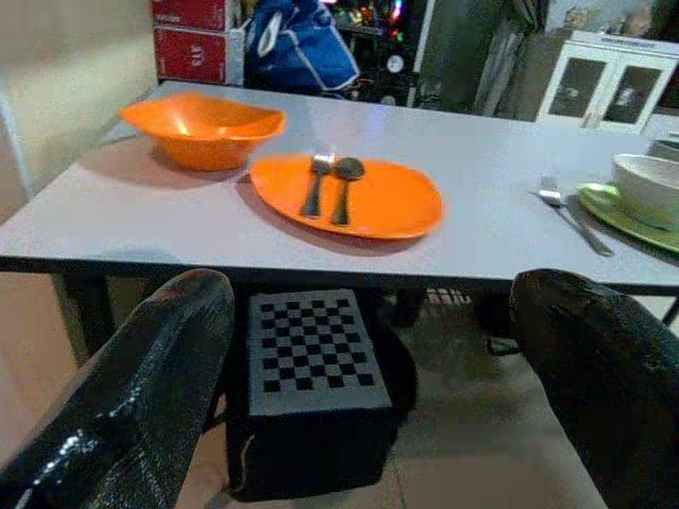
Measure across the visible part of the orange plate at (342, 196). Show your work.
Real size: about 20.4 cm
Edge pixels: (256, 190), (441, 204)
Size in the image = sqrt((441 - 256)^2 + (204 - 190)^2) = 186 px
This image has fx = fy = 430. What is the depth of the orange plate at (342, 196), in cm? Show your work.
Depth = focal length * real size / size in the image = 430 * 20.4 / 186 = 47.2 cm
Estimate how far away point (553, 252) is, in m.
0.462
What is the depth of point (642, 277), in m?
0.439
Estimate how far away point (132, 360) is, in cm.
6.3
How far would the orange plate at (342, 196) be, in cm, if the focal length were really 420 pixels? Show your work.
Depth = focal length * real size / size in the image = 420 * 20.4 / 186 = 46.1 cm
